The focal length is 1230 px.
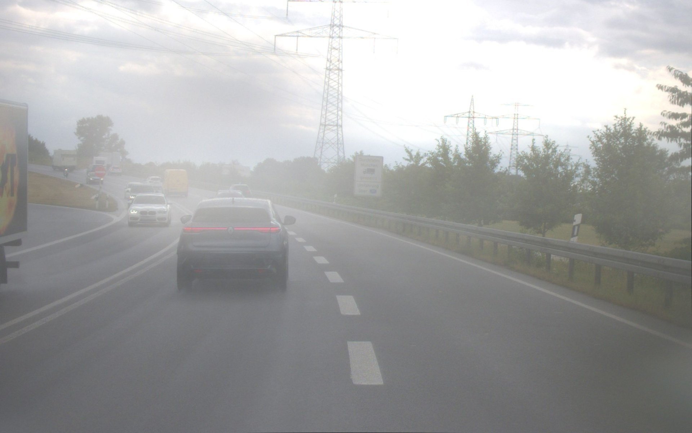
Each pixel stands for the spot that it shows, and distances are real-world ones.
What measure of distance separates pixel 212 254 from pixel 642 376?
9040mm

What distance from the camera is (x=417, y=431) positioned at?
8.15 m

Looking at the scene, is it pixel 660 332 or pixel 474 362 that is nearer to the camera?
pixel 474 362

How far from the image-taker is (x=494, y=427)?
8384 millimetres

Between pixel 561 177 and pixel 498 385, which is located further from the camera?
pixel 561 177

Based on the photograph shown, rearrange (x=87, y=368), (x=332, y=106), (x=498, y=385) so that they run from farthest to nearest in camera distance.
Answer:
1. (x=332, y=106)
2. (x=87, y=368)
3. (x=498, y=385)

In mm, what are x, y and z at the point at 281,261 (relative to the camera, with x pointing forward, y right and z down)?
(18553, -931, 741)

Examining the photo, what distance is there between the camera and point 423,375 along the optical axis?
10.7 meters

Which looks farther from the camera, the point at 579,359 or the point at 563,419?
the point at 579,359

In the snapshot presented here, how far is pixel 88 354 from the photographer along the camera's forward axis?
39.8 feet

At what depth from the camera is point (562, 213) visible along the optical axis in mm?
49133

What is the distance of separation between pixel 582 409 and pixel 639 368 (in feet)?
7.90

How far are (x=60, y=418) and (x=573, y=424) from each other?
353cm

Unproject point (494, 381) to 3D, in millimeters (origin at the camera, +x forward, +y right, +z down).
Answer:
(10321, 1258, 1407)

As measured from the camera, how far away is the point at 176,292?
60.7ft

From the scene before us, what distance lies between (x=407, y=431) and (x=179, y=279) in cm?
1071

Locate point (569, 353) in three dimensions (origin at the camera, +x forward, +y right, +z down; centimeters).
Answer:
(1229, 225, 140)

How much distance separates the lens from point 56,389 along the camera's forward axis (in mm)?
9749

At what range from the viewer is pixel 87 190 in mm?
70072

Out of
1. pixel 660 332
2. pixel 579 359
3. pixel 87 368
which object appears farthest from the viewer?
pixel 660 332

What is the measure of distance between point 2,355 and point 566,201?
38.7 metres

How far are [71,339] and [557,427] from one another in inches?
265

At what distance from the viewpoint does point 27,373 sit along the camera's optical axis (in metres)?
10.6
